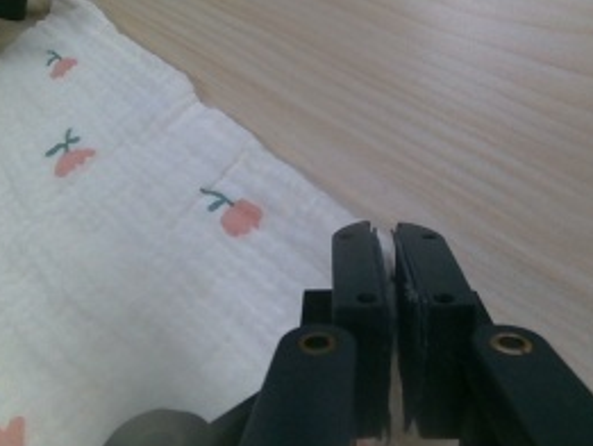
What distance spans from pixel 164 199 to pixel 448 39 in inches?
4.77

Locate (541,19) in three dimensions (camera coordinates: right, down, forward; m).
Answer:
(0.092, -0.076, 0.178)

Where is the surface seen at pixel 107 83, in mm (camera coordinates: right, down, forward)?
(-84, -63, 232)

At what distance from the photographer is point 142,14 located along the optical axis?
0.869ft

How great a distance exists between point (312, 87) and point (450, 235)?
0.086m

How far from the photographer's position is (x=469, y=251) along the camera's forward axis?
132mm

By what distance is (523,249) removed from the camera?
0.419 feet

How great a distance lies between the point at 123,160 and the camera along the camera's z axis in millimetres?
196

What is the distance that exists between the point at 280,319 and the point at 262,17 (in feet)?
0.506

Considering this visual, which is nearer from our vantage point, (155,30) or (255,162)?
(255,162)

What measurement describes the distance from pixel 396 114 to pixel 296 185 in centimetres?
4.3

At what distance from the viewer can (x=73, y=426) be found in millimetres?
135

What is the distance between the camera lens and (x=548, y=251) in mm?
125

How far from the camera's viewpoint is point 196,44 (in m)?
0.233

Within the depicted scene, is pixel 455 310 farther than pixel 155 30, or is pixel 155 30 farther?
pixel 155 30

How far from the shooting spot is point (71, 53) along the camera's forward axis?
256 millimetres

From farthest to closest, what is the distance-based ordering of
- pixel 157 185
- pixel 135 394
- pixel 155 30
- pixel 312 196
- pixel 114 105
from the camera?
pixel 155 30 → pixel 114 105 → pixel 157 185 → pixel 312 196 → pixel 135 394

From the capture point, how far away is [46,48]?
265 millimetres

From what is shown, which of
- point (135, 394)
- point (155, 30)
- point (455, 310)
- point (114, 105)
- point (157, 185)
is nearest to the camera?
point (455, 310)

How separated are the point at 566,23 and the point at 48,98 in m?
0.219

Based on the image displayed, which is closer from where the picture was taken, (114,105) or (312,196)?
(312,196)

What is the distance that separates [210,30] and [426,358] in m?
0.205

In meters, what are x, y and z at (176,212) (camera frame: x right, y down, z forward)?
(-0.040, -0.003, 0.172)
